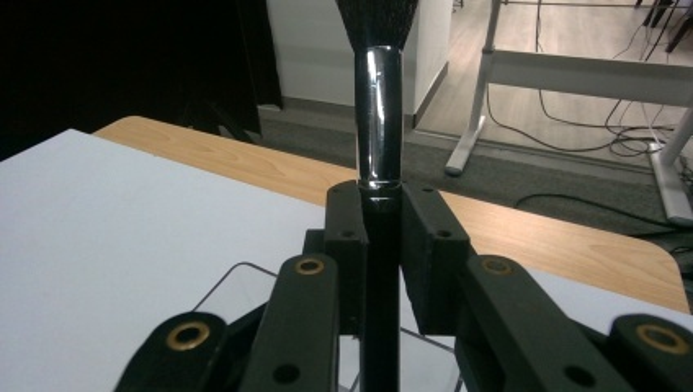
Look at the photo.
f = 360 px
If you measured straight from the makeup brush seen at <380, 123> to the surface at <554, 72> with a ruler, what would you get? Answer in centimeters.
roughly 159.4 centimeters
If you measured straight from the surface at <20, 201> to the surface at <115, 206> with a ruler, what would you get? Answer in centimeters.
roughly 12.4 centimeters
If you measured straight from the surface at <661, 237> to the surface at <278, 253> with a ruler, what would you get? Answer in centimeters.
roughly 137.2 centimeters
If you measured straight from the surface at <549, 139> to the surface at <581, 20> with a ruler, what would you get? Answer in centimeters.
roughly 207.1 centimeters
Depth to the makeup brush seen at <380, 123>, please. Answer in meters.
roughly 0.089 meters
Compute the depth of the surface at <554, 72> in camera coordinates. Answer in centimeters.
roughly 138.2 centimeters
